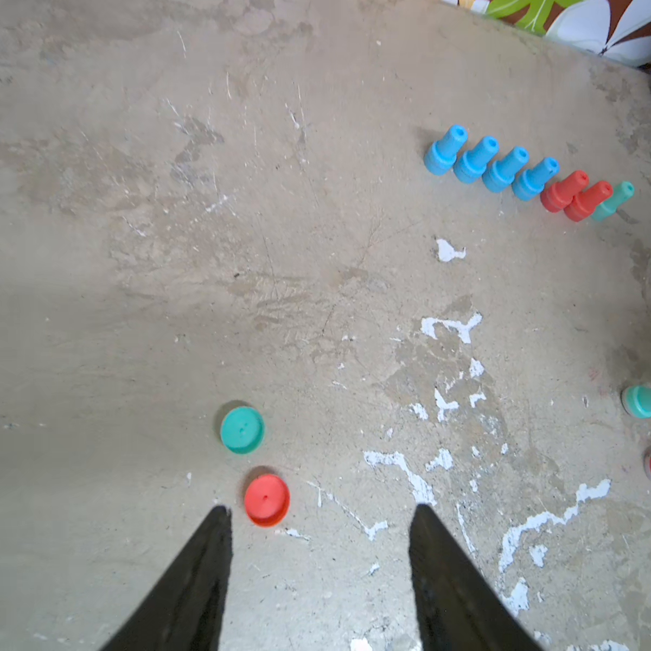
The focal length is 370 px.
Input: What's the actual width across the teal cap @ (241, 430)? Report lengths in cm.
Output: About 2.7 cm.
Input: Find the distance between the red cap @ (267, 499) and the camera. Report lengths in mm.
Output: About 216 mm.
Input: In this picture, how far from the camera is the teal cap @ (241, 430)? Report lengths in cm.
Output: About 22.3 cm.
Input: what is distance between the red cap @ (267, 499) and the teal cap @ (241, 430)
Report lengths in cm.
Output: About 4.1 cm.
